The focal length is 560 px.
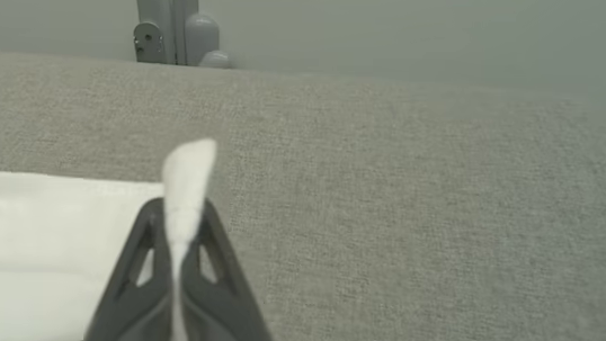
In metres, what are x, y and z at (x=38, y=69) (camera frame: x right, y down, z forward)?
(-0.148, -0.058, 0.290)

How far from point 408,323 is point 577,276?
66 millimetres

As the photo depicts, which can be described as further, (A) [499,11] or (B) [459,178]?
(A) [499,11]

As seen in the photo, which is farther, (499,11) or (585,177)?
(499,11)

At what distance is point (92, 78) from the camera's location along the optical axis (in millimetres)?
286

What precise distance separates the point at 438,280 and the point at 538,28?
413 millimetres

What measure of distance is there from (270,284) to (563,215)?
4.64 inches

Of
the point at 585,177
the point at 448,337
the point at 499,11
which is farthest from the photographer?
the point at 499,11

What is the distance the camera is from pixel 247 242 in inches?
8.43

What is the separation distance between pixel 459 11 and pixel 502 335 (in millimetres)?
406

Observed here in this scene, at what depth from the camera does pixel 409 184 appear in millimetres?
245

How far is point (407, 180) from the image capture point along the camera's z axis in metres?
0.25

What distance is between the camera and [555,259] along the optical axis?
0.745 feet

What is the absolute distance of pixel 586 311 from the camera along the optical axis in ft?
0.70

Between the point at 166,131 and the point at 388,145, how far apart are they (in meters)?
0.10

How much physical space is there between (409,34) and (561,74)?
14.3 centimetres

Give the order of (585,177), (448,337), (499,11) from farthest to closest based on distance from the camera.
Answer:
1. (499,11)
2. (585,177)
3. (448,337)

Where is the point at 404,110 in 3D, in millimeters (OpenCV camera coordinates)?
(45, -27, 279)

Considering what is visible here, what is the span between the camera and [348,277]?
8.24 inches

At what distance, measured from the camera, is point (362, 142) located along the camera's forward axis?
0.852 feet

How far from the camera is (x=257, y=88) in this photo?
0.29 metres

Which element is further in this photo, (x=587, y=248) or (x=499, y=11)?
(x=499, y=11)

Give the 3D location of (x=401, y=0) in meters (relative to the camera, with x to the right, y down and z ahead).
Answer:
(0.086, -0.155, 0.545)
